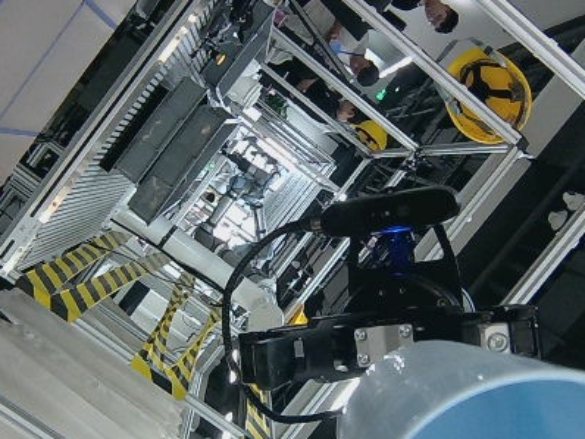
(1) Say whether the spot at (357,11) sits closer to the lens than the spot at (5,12) does.
a) No b) Yes
Solution: a
(2) Which one is closer up, the spot at (428,435) or the spot at (453,326)?
a) the spot at (428,435) b) the spot at (453,326)
Solution: a
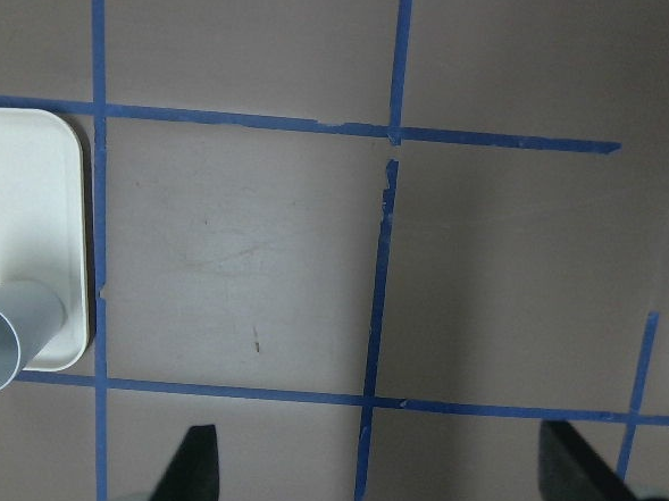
(3) Which one is closer up, the spot at (366,403) or the spot at (153,19)?
a) the spot at (153,19) b) the spot at (366,403)
Solution: a
